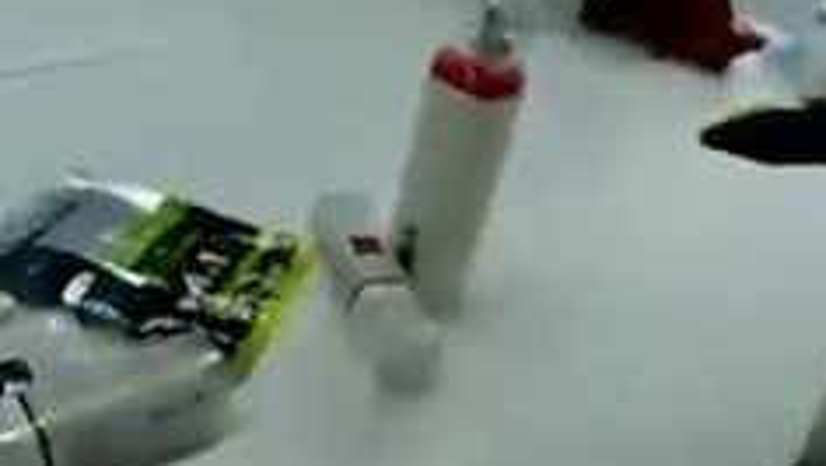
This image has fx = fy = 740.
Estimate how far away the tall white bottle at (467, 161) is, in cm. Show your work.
Physical size ≈ 4.5 cm
Edges: (412, 148), (503, 171)
Apparent size = sqrt((503 - 412)^2 + (171 - 148)^2) = 94 px
Depth = focal length * physical size / apparent size = 740 * 4.5 / 94 = 35.4 cm
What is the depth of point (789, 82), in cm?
116.0
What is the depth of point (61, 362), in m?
0.288
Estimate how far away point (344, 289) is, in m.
0.365
